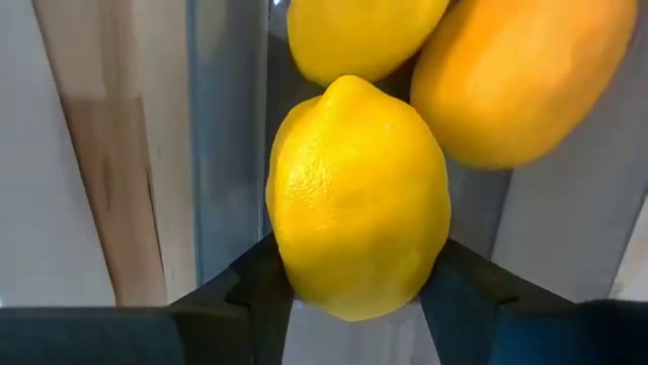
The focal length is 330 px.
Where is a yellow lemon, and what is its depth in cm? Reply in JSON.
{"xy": [356, 193], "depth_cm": 7.4}
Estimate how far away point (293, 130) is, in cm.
8.1
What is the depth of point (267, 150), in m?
0.148
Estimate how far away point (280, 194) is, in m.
0.078
